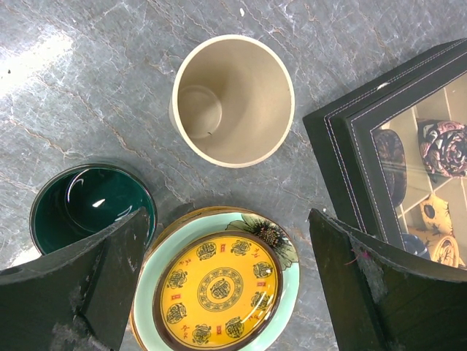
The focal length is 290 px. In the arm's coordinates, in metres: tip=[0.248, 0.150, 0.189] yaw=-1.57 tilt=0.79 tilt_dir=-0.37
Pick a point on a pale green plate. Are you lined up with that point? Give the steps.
Pale green plate: at (203, 222)
Going straight down, the gripper lands at: (174, 174)
Error right in the picture ≈ 0.023 m
Error up in the picture ≈ -0.048 m
Picture right, in the arm's axes = (cos(yaw), sin(yaw)) = (cos(-1.57), sin(-1.57)) = (0.001, -1.000)
Picture up, in the arm's axes = (-sin(yaw), cos(yaw)) = (1.000, 0.001)
Move = error right × picture right + error up × picture up = 0.023 × (0.001, -1.000) + (-0.048) × (1.000, 0.001) = (-0.048, -0.023) m
Goal = tip + move = (0.248, 0.150) + (-0.048, -0.023) = (0.200, 0.127) m
Distance to move = √((-0.048)² + (-0.023)²) = 0.053 m
Lined up (within 0.02 m)? 0.053 ≥ 0.02, so no
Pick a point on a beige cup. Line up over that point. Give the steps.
Beige cup: at (232, 102)
Going straight down, the gripper lands at: (174, 174)
Error right in the picture ≈ 0.055 m
Error up in the picture ≈ 0.075 m
Picture right, in the arm's axes = (cos(yaw), sin(yaw)) = (cos(-1.57), sin(-1.57)) = (0.001, -1.000)
Picture up, in the arm's axes = (-sin(yaw), cos(yaw)) = (1.000, 0.001)
Move = error right × picture right + error up × picture up = 0.055 × (0.001, -1.000) + 0.075 × (1.000, 0.001) = (0.075, -0.055) m
Goal = tip + move = (0.248, 0.150) + (0.075, -0.055) = (0.323, 0.095) m
Distance to move = √(0.075² + (-0.055)²) = 0.093 m
Lined up already (within 0.02 m)? 0.093 ≥ 0.02, so no
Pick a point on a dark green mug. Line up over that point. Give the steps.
Dark green mug: at (91, 195)
Going straight down, the gripper lands at: (174, 174)
Error right in the picture ≈ -0.083 m
Error up in the picture ≈ -0.016 m
Picture right, in the arm's axes = (cos(yaw), sin(yaw)) = (cos(-1.57), sin(-1.57)) = (0.001, -1.000)
Picture up, in the arm's axes = (-sin(yaw), cos(yaw)) = (1.000, 0.001)
Move = error right × picture right + error up × picture up = -0.083 × (0.001, -1.000) + (-0.016) × (1.000, 0.001) = (-0.016, 0.083) m
Goal = tip + move = (0.248, 0.150) + (-0.016, 0.083) = (0.232, 0.233) m
Distance to move = √((-0.016)² + 0.083²) = 0.085 m
Lined up already (within 0.02 m)? 0.085 ≥ 0.02, so no
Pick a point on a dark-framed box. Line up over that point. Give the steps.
Dark-framed box: at (390, 142)
Going straight down, the gripper lands at: (174, 174)
Error right in the picture ≈ 0.225 m
Error up in the picture ≈ 0.034 m
Picture right, in the arm's axes = (cos(yaw), sin(yaw)) = (cos(-1.57), sin(-1.57)) = (0.001, -1.000)
Picture up, in the arm's axes = (-sin(yaw), cos(yaw)) = (1.000, 0.001)
Move = error right × picture right + error up × picture up = 0.225 × (0.001, -1.000) + 0.034 × (1.000, 0.001) = (0.034, -0.225) m
Goal = tip + move = (0.248, 0.150) + (0.034, -0.225) = (0.282, -0.075) m
Distance to move = √(0.034² + (-0.225)²) = 0.228 m
Lined up already (within 0.02 m)? 0.228 ≥ 0.02, so no
